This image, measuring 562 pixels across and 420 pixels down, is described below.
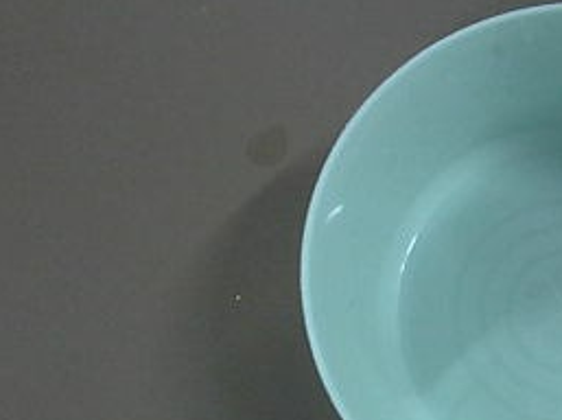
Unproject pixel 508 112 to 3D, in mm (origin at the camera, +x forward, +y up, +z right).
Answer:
(244, 24, 55)

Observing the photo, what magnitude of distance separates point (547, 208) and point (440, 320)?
0.039 meters

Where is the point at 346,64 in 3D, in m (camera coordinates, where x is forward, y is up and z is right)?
(0.279, 0.039, 0.018)

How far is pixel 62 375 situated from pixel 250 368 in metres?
0.049

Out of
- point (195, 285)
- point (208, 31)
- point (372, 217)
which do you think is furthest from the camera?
point (208, 31)

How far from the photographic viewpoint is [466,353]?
0.242 m

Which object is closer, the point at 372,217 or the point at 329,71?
the point at 372,217

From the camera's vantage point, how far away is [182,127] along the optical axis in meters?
0.282

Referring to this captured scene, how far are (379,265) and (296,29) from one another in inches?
3.03

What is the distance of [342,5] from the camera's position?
0.936 ft

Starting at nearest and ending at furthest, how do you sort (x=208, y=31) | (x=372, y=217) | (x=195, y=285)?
(x=372, y=217)
(x=195, y=285)
(x=208, y=31)

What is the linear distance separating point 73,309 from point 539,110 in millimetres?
130

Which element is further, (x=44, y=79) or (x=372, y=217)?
(x=44, y=79)

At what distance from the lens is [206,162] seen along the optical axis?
27.7 cm

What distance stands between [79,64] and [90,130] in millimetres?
20

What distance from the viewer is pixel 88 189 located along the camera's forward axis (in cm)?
28.1

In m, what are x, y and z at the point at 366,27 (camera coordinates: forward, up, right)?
(0.281, 0.050, 0.024)

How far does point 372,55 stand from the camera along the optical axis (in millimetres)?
278

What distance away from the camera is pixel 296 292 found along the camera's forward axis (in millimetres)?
260

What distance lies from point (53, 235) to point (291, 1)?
0.299ft

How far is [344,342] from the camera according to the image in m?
0.225

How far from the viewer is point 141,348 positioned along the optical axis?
26.4 centimetres
